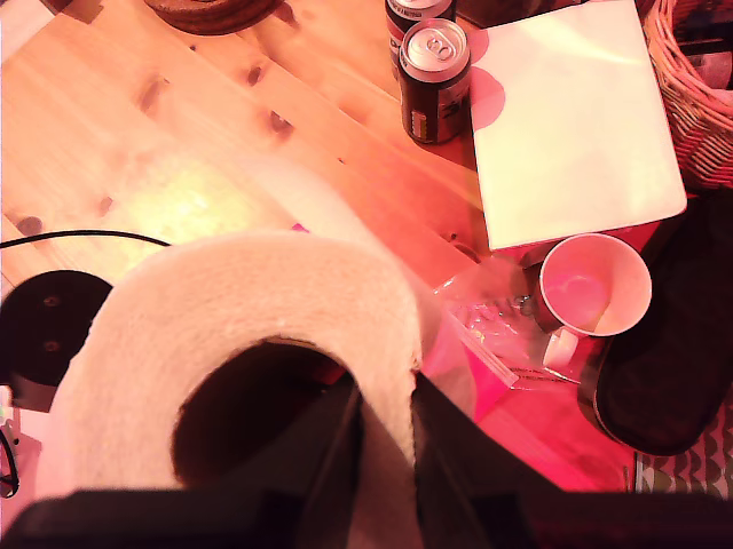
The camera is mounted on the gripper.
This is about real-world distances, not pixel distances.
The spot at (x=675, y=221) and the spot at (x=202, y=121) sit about 0.49 m from each other.
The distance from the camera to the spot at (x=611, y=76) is 0.44 m.
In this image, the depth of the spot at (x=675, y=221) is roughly 0.46 m.
